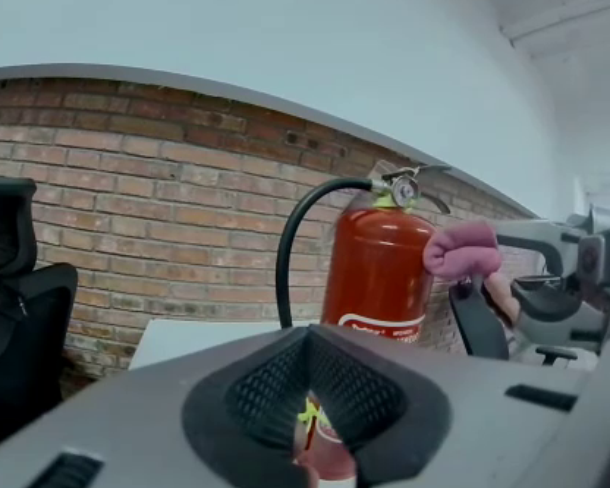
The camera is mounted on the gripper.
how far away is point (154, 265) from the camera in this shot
59.3 cm
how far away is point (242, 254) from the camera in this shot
68.7 cm
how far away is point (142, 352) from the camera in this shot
46.1 cm
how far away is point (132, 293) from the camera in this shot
58.0 cm
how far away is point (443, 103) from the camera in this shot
72.0 cm
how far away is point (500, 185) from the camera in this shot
100.6 cm
